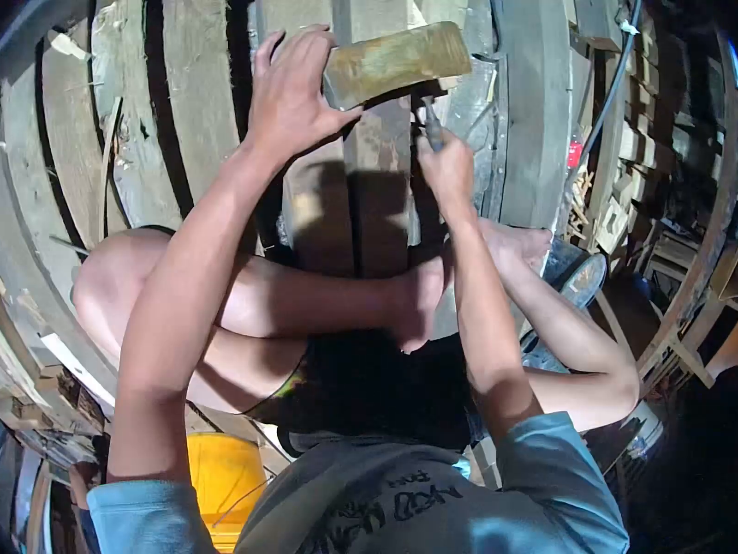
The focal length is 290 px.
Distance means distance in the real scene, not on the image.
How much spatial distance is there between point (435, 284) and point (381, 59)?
306 mm

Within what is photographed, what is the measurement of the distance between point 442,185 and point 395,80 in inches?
6.11

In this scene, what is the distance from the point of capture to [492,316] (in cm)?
31.7

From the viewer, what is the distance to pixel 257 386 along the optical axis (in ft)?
0.914

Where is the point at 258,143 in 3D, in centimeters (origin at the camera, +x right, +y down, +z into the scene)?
(-9.9, -12.1, 22.3)

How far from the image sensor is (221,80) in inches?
7.86

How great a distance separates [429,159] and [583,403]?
0.451m

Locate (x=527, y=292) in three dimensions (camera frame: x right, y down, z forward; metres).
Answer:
(0.270, 0.026, 0.431)

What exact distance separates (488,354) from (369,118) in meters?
0.307

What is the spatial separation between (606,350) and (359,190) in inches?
19.10

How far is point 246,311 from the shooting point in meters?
0.267

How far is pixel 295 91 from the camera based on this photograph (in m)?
0.205

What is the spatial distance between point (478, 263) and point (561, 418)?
20.7 cm

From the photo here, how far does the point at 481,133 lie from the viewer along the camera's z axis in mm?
472

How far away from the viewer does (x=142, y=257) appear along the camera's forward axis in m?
0.187

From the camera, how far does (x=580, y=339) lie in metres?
0.374

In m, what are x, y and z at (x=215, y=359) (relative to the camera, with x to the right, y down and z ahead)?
(-0.152, 0.082, 0.244)

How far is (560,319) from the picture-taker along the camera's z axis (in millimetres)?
399
